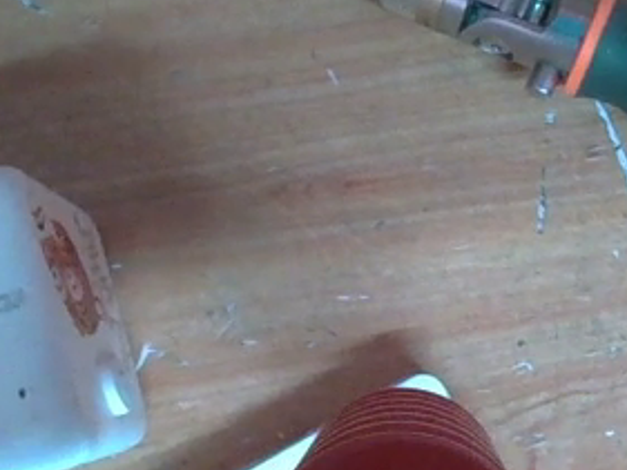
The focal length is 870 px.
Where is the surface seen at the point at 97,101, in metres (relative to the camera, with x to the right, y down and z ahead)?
(-0.053, -0.033, 0.222)

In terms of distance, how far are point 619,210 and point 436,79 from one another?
0.056 m

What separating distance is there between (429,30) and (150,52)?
0.071 m

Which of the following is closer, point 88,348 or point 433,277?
point 88,348

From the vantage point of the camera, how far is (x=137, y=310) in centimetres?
21.3

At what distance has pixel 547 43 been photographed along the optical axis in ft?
0.647

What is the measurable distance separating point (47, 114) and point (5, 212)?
6.8 cm

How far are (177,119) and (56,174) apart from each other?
0.032 metres

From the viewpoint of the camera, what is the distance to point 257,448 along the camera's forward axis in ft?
0.675

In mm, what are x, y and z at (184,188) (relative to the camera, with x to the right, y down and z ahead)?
(-31, -11, 217)

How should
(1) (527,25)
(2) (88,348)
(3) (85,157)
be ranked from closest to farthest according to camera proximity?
1. (2) (88,348)
2. (1) (527,25)
3. (3) (85,157)

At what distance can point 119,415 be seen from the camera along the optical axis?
0.586ft

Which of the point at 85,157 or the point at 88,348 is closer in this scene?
the point at 88,348

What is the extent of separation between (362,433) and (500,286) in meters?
0.130

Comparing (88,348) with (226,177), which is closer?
(88,348)

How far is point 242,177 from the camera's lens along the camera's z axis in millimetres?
217

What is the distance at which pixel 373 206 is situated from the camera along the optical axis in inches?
8.42

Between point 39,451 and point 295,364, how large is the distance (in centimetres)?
7.0

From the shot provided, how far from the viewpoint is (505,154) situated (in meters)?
0.214

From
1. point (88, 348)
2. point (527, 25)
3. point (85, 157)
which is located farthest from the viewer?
point (85, 157)

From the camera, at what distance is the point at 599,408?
0.203 m

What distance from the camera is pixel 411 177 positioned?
215 millimetres

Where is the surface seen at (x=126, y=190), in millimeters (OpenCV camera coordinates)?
(-45, -11, 218)
